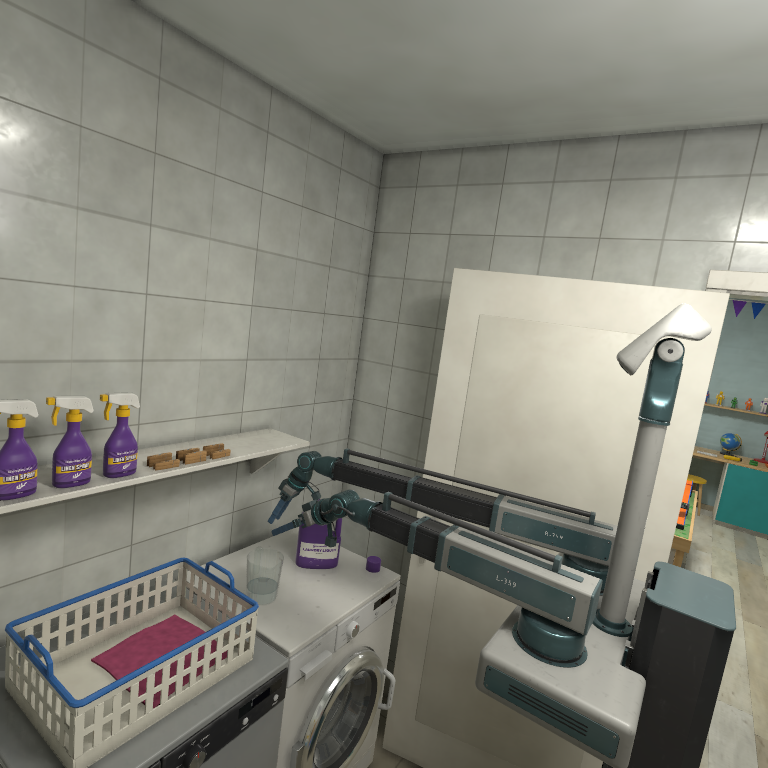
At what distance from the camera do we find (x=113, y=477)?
1.278 meters

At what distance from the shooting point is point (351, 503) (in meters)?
1.252

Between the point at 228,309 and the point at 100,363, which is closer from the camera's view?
the point at 100,363

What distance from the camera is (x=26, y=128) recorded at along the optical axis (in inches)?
45.03

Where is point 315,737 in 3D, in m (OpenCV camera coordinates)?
(-0.213, 1.097, 1.518)

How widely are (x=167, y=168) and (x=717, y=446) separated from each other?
21.407 feet

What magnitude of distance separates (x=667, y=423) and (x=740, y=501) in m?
5.516

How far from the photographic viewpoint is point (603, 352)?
163.3 centimetres

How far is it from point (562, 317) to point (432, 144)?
941mm

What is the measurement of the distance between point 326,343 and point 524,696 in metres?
1.557

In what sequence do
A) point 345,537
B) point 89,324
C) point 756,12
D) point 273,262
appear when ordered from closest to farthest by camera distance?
point 756,12
point 89,324
point 273,262
point 345,537

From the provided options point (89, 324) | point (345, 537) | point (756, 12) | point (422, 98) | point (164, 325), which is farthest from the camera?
point (345, 537)

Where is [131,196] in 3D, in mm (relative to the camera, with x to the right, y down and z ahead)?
(-705, -524, 1366)

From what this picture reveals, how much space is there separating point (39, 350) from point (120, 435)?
0.295m

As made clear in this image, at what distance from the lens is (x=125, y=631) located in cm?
139.0

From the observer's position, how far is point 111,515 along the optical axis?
1.496 meters

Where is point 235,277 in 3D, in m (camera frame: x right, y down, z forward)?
(-0.517, -0.371, 1.703)

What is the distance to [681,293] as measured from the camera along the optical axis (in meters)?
1.537

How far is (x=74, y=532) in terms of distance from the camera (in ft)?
4.637

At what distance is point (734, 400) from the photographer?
5629 millimetres

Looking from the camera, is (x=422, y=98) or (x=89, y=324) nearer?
(x=89, y=324)

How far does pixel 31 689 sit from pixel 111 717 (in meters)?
0.212

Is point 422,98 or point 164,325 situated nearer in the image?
point 164,325
